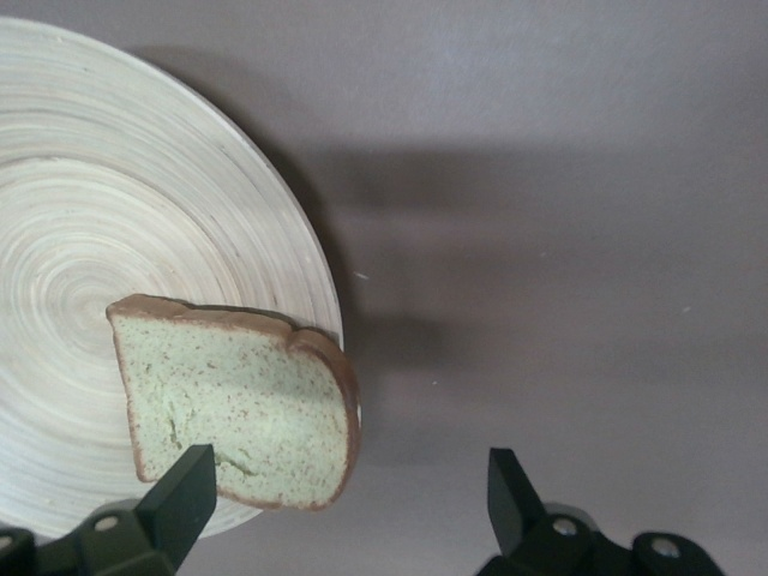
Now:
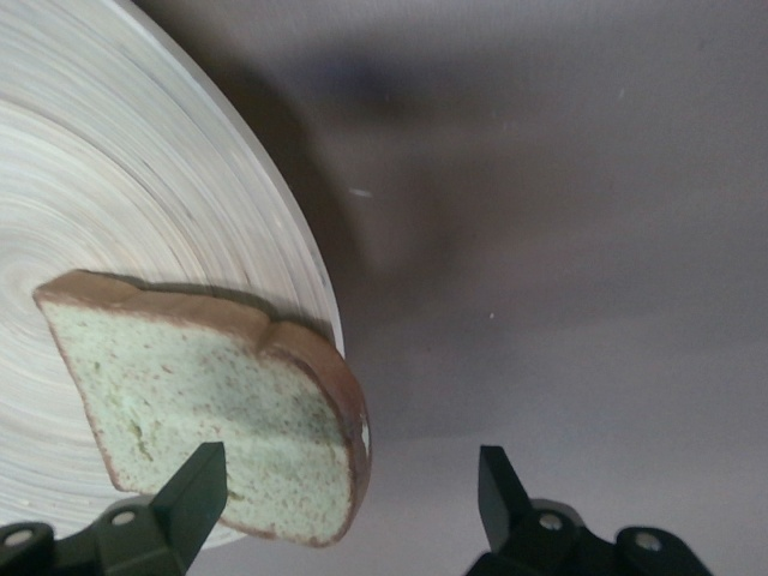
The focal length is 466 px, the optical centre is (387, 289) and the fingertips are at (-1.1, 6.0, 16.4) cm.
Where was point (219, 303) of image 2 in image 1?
[255, 316]
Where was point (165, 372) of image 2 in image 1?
[208, 368]
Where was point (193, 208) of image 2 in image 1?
[242, 249]
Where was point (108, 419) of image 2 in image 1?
[148, 413]
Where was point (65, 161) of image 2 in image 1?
[149, 213]
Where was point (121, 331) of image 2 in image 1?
[178, 336]
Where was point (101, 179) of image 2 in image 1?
[174, 227]
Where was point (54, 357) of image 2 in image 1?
[99, 366]
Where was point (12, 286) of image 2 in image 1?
[78, 306]
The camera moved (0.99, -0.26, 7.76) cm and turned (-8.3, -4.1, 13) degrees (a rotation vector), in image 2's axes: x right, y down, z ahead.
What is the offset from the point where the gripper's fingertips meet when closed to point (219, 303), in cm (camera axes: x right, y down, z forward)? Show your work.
Same point in image 1: (255, 316)
Lens distortion: small
Corrected for the turn = (255, 316) rotated by (8.3, 4.1, -13) degrees = (292, 274)
Parallax in x = 292 - 219 = 73 px
Pixels from centre = 292 - 387 = -95 px
Depth = (focal length × move right - pixels from centre × move ahead) / parallax = (466 × 0.99 - (-95) × 7.76) / 73 = (461.34 - (-737.2)) / 73 = 1198.54 / 73 = 16.4 cm
Right of the camera = (x - centre x) × depth / focal length = (219 - 387) × 16.4 / 466 = -5.9 cm
Down from the camera = (y - centre y) × depth / focal length = (303 - 289) × 16.4 / 466 = 0.5 cm
From the fingertips = (right, down, depth) - fingertips = (-5.9, 0.5, 16.4) - (-1.1, 6.0, 16.4) = (-4.8, -5.5, 0.0) cm
Between the fingers? no
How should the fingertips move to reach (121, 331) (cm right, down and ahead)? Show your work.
Same point in image 1: (178, 336)
Lens distortion: small
Corrected for the turn = (178, 336) rotated by (8.3, 4.1, -13) degrees = (226, 309)
Parallax in x = 226 - 121 = 105 px
Pixels from centre = 226 - 387 = -161 px
Depth = (focal length × move right - pixels from centre × move ahead) / parallax = (466 × 0.99 - (-161) × 7.76) / 105 = (461.34 - (-1249.36)) / 105 = 1710.7 / 105 = 16.3 cm
Right of the camera = (x - centre x) × depth / focal length = (121 - 387) × 16.3 / 466 = -9.3 cm
Down from the camera = (y - centre y) × depth / focal length = (331 - 289) × 16.3 / 466 = 1.5 cm
From the fingertips = (right, down, depth) - fingertips = (-9.3, 1.5, 16.3) - (-1.1, 6.0, 16.4) = (-8.2, -4.5, -0.1) cm
Between the fingers? no
